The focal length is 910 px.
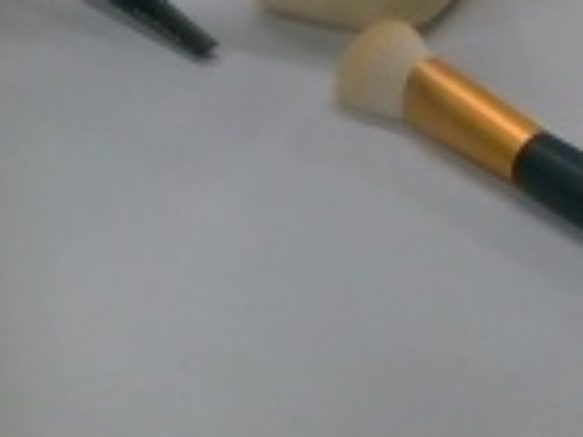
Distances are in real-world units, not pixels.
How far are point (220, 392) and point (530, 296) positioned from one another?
7.9cm

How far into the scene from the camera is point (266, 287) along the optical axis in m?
0.239

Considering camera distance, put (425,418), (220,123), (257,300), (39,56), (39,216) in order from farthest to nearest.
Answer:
1. (39,56)
2. (220,123)
3. (39,216)
4. (257,300)
5. (425,418)

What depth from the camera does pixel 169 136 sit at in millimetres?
297

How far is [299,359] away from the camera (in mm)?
219

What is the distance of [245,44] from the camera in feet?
1.117

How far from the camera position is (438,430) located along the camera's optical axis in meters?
0.201

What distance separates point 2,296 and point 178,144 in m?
0.076

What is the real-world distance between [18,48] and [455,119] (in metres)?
0.185

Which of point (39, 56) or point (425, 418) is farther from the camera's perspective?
point (39, 56)

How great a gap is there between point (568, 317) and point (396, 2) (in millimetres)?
140

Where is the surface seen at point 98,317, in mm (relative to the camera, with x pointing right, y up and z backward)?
(-50, -25, -237)

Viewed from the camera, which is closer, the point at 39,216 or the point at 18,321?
the point at 18,321

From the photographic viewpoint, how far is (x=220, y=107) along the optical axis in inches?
12.11

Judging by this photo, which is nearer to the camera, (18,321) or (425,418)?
(425,418)

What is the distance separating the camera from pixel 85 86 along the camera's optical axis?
1.079ft

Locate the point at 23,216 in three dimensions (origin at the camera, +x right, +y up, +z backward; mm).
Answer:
(-81, 1, -272)

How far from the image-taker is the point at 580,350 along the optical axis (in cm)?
21.4

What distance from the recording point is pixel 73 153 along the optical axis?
296 millimetres

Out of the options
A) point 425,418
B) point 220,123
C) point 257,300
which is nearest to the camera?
point 425,418

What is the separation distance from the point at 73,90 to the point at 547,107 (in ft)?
0.541

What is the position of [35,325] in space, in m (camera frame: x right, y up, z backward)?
(-0.066, -0.027, -0.237)

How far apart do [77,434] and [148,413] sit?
16mm
